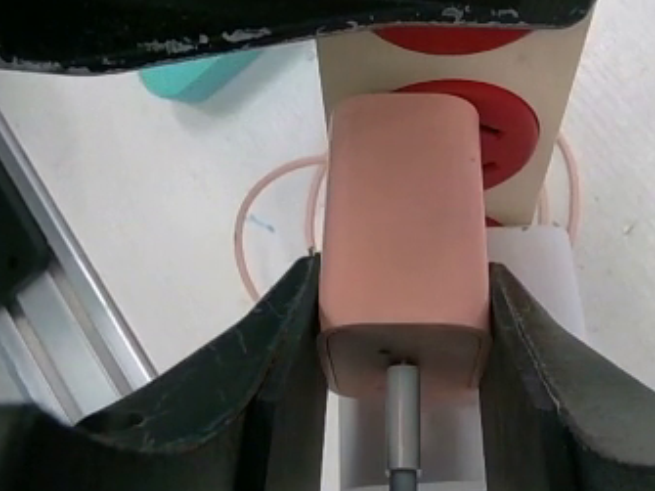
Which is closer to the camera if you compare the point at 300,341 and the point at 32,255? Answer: The point at 300,341.
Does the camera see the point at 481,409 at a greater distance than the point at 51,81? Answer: No.
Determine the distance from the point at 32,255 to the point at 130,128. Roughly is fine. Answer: Roughly 3 inches.
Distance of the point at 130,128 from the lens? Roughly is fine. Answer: Roughly 15 inches.
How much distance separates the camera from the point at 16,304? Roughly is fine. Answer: Roughly 16 inches.
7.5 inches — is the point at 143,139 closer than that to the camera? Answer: No.
